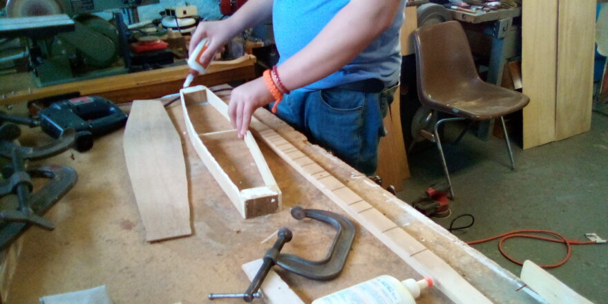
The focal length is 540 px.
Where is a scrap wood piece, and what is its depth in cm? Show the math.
Location: (157, 171)
Endpoints: (144, 100), (170, 237)
Apparent span = √((170 − 144)² + (237 − 100)²) = 139 px
Real span ≈ 36.3 cm
Depth = focal length × real span ÷ apparent span = 540 × 36.3 ÷ 139 = 141.0 cm
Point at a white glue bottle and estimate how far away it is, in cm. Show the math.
Location: (196, 62)
Endpoints: (186, 87), (204, 38)
Apparent span = √((204 − 186)² + (87 − 38)²) = 52 px
Real span ≈ 16.1 cm
Depth = focal length × real span ÷ apparent span = 540 × 16.1 ÷ 52 = 167.2 cm
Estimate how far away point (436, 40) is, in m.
3.15
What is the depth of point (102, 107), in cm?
175.5
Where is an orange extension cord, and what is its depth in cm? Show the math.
Location: (536, 237)
Endpoints: (467, 242), (600, 242)
Apparent span = 600 − 467 = 133 px
Real span ≈ 66.5 cm
Depth = focal length × real span ÷ apparent span = 540 × 66.5 ÷ 133 = 270.0 cm
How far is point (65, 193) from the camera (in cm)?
133.4
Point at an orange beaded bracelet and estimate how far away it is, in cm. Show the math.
Location: (272, 89)
Endpoints: (266, 70), (276, 112)
Apparent span = √((276 − 266)² + (112 − 70)²) = 43 px
Real span ≈ 10.8 cm
Depth = focal length × real span ÷ apparent span = 540 × 10.8 ÷ 43 = 135.6 cm
